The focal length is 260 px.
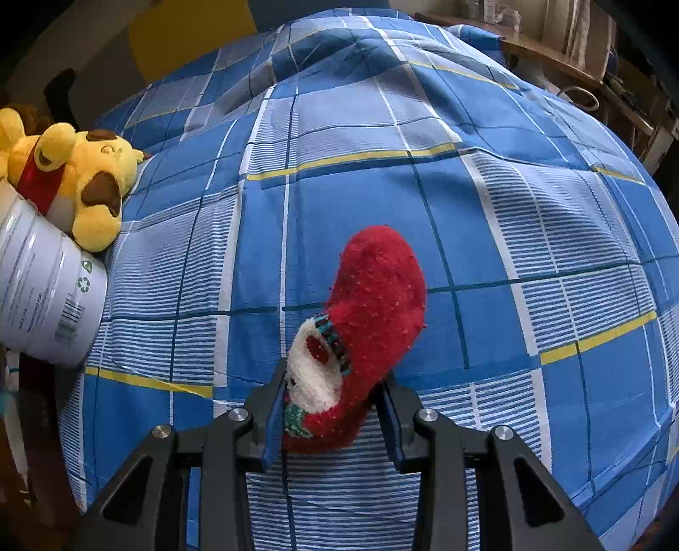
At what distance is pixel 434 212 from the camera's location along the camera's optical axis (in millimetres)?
148

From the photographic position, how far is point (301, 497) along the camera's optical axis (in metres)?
0.10

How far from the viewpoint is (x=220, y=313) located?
0.14 m

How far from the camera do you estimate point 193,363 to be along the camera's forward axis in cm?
13.6

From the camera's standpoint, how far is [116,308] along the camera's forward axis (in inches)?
6.42

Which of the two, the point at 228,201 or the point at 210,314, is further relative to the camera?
the point at 228,201

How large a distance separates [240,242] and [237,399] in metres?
0.10

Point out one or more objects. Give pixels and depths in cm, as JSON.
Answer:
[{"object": "red sock", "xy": [365, 326], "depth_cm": 9.3}]

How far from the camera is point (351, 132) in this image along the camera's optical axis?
0.612 feet

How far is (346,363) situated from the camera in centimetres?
9.3

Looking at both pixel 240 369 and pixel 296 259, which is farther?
pixel 296 259

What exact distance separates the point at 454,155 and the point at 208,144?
9.53 inches

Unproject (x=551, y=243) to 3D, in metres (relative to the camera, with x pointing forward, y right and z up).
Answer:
(0.125, 0.142, 0.035)

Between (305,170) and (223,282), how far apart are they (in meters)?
0.10

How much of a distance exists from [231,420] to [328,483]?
65 millimetres

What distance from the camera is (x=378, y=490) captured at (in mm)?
96

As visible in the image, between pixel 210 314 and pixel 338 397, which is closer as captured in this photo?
pixel 338 397

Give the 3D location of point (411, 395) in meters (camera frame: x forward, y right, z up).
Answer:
(0.089, 0.029, -0.037)
